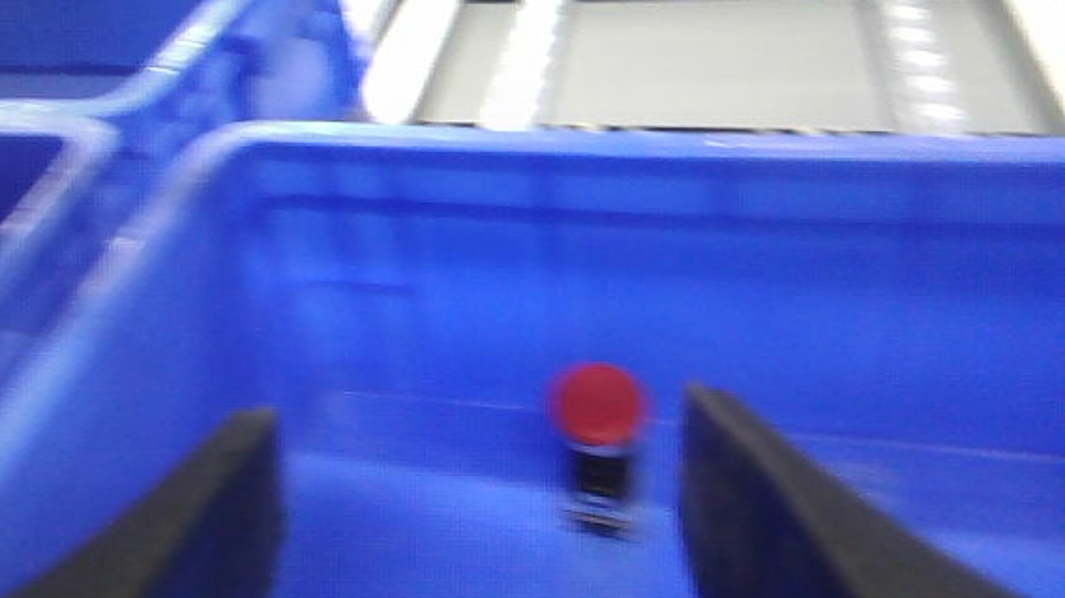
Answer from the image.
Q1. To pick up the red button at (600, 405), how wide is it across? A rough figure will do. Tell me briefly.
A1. To grasp the red button at (600, 405), the gripper must open about 0.04 metres.

